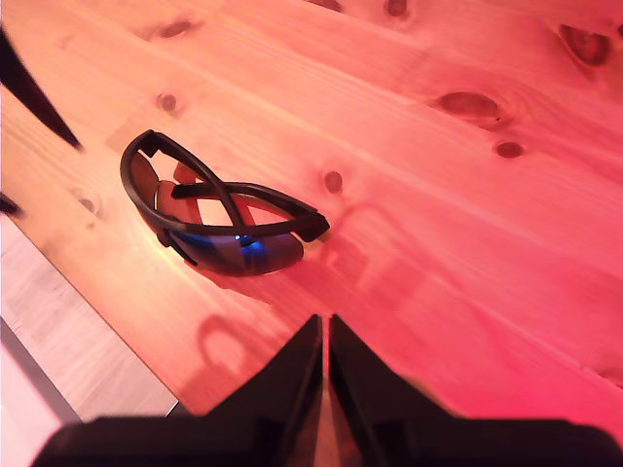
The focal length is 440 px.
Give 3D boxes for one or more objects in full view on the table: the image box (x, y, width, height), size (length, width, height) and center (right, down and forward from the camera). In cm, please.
1. black sunglasses: [121, 130, 209, 145], [12.7, 6.4, 4.7], [-6.0, -1.5, 25.8] cm

